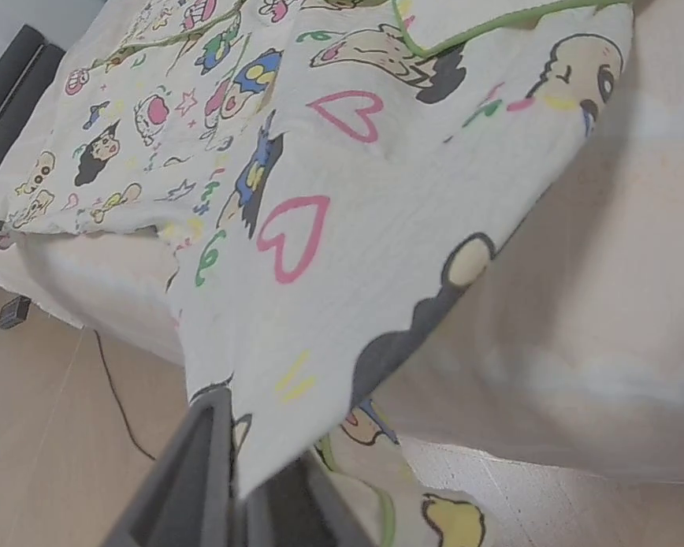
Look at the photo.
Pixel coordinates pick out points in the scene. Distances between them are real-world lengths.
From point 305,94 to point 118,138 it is two hundred forty-seven millimetres.
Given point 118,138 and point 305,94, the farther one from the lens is point 118,138.
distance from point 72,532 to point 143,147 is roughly nine hundred fifty-seven millimetres
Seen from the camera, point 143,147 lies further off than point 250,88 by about sixty-two millimetres.
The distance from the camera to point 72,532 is seven hundred forty-one millimetres.
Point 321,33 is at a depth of one hundred forty-eight millimetres.
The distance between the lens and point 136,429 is seven hundred seventy-four millimetres.
